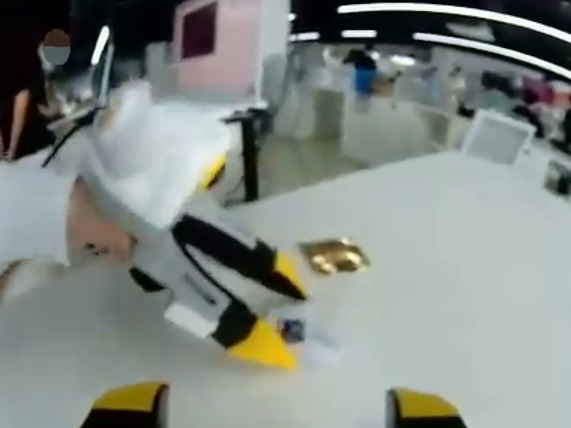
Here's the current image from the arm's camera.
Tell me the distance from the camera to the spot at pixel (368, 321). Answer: 9.0 inches
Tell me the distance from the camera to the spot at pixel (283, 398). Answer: 6.5 inches
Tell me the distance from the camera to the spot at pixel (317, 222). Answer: 14.8 inches
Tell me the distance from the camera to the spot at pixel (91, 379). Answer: 6.4 inches
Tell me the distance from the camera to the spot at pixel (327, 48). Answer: 139.5 inches
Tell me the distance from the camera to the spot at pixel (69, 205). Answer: 6.0 inches
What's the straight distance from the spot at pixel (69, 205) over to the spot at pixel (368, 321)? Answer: 9.7 inches
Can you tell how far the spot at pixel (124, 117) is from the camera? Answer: 4.6 inches
